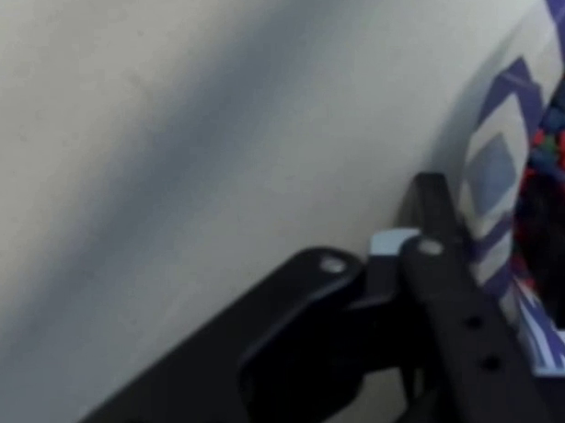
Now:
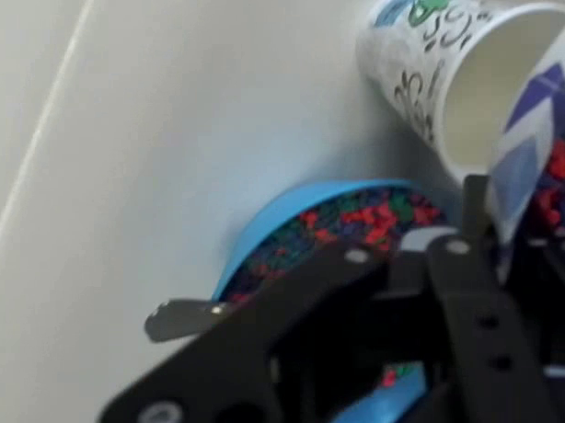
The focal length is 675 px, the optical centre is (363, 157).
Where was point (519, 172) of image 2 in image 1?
moved
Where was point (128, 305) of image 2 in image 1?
out of view
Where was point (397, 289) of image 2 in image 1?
on the gripper
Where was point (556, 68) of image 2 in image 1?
moved
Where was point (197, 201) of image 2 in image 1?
out of view
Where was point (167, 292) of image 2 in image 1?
out of view
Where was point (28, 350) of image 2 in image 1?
out of view
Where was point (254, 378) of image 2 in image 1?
on the gripper
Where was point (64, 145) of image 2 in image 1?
out of view
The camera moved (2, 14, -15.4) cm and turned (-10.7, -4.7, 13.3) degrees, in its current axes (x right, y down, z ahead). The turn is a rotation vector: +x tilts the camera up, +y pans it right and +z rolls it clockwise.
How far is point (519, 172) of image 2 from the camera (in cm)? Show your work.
In image 1: it moved, so can't triangulate
Depth ≈ 13.3 cm
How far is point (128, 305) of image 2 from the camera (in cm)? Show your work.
In image 1: out of view, so can't triangulate
Depth ≈ 38.3 cm
